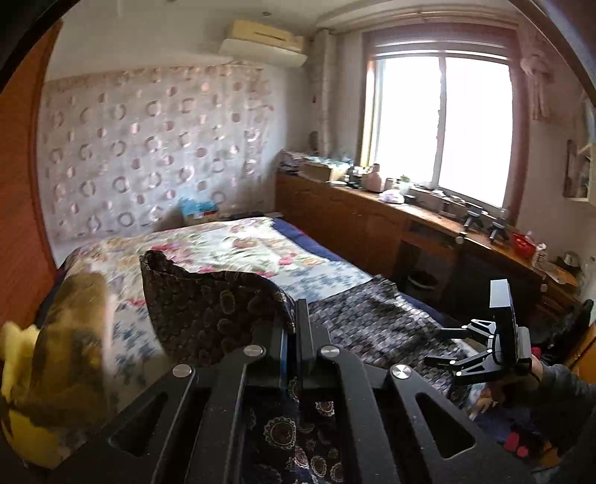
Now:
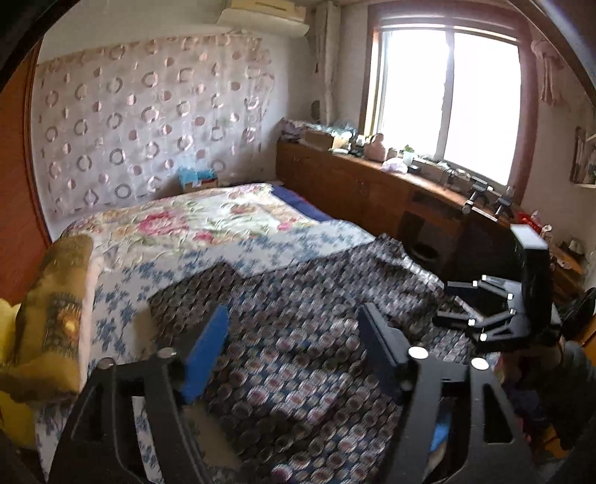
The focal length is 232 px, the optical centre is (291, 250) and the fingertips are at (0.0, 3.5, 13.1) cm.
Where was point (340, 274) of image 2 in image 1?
[338, 315]
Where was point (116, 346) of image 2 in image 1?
[138, 380]
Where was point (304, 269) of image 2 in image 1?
[307, 311]
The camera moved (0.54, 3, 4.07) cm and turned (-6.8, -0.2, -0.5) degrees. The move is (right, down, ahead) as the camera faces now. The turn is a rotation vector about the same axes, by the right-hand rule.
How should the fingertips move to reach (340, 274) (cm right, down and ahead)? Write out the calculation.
Match in image 1: (338, 315)
Lens distortion: too large to triangulate
Estimated depth ≈ 35.5 cm
Right of the camera ≈ 7.6 cm
Down from the camera ≈ 3.8 cm
Offset = (right, down, depth) - fingertips = (7.6, 3.8, 35.5) - (0.0, 3.5, 13.1) = (7.6, 0.3, 22.4) cm
Would the fingertips close on that exact spot? no
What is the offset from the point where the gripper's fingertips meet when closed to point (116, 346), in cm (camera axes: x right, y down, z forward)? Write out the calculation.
Match in image 1: (138, 380)
Lens distortion: too large to triangulate
Estimated depth ≈ 20.1 cm
Right of the camera ≈ -21.3 cm
Down from the camera ≈ 11.7 cm
Offset = (right, down, depth) - fingertips = (-21.3, 11.7, 20.1) - (0.0, 3.5, 13.1) = (-21.3, 8.2, 7.0) cm
Would the fingertips close on that exact spot? no
